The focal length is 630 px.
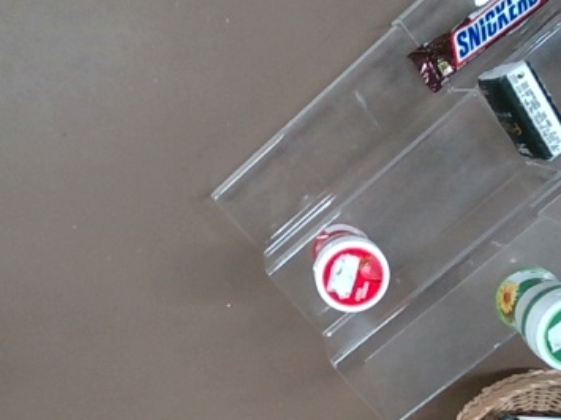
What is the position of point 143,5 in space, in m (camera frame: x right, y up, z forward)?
(-0.123, 0.181, 0.578)

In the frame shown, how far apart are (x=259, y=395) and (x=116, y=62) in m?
0.35

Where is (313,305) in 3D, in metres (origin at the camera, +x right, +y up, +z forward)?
(0.032, -0.092, 0.595)

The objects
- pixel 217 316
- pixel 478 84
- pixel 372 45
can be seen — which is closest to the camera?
pixel 478 84

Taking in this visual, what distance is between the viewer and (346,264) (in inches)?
16.04

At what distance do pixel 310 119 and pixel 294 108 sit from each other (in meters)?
0.02

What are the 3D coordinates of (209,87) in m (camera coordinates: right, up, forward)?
(-0.065, 0.112, 0.588)

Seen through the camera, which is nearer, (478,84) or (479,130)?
(478,84)

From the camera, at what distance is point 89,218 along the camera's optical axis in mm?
609

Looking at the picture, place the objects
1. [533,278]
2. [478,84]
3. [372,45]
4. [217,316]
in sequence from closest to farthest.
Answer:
[533,278] → [478,84] → [372,45] → [217,316]

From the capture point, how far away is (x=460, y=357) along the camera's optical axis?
0.56 metres

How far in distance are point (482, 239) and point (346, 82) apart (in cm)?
19.7

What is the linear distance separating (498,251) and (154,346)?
0.35 metres

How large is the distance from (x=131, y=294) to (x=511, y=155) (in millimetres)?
389

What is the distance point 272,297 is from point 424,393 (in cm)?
17.2

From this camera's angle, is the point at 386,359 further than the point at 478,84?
Yes

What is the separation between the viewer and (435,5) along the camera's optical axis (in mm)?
570

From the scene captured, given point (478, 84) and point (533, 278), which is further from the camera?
point (478, 84)

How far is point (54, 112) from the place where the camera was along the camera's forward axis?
593 mm

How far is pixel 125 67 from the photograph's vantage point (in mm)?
587

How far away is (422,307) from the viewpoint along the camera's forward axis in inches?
23.44

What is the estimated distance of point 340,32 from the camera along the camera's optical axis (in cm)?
58.0

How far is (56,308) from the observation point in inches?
24.56
